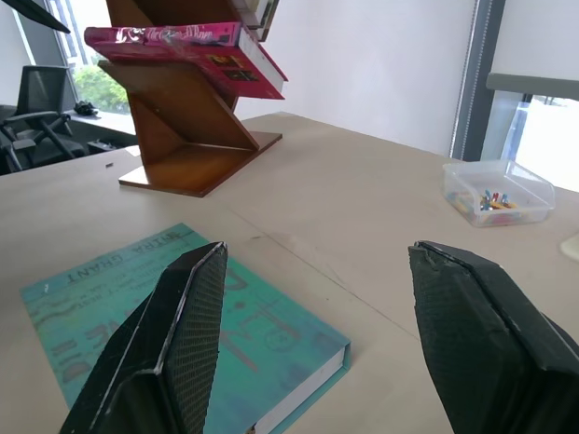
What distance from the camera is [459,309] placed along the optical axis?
73 mm

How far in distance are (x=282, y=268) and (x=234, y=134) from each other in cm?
32.7

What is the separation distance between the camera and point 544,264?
0.361 m

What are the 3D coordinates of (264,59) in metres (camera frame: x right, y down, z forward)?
(-0.032, -0.198, 0.460)

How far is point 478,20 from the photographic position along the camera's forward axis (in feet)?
2.604

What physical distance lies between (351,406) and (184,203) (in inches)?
14.00

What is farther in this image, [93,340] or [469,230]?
[469,230]

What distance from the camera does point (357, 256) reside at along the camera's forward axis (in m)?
0.379

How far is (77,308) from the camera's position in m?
0.294

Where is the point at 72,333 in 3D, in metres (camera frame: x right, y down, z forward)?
(-0.163, 0.088, 0.270)

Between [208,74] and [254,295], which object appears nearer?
[254,295]

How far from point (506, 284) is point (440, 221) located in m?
0.394

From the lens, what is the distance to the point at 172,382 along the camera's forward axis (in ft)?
0.199

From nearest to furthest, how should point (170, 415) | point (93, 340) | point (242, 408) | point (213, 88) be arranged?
point (170, 415)
point (242, 408)
point (93, 340)
point (213, 88)

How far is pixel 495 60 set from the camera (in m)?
0.800

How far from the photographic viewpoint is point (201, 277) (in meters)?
0.081

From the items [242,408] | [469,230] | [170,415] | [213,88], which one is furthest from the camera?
[213,88]

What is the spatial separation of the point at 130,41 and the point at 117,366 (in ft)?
1.619

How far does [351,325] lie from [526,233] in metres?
0.248

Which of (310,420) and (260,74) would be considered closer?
(310,420)

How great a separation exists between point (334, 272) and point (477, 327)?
294mm

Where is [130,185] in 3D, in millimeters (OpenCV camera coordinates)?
(-249, -49, 572)

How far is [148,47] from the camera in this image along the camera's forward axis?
0.454 meters
